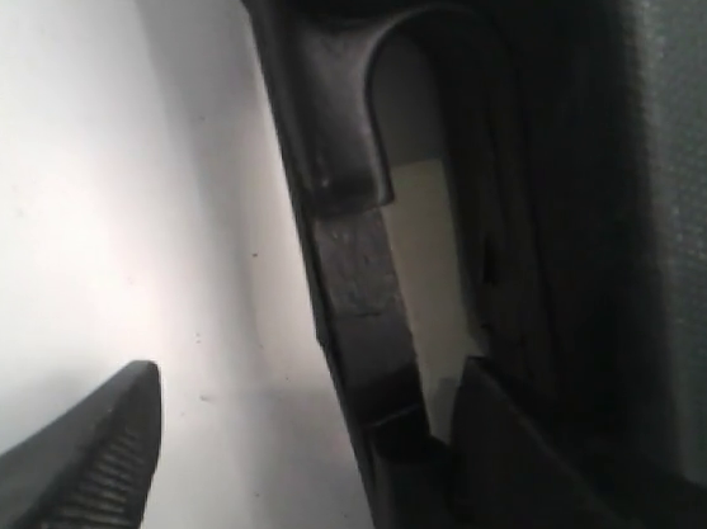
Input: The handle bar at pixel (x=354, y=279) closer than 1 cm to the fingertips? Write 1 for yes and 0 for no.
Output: 0
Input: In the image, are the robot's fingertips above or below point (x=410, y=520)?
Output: above
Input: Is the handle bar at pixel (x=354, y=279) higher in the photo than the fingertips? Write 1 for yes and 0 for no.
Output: 1
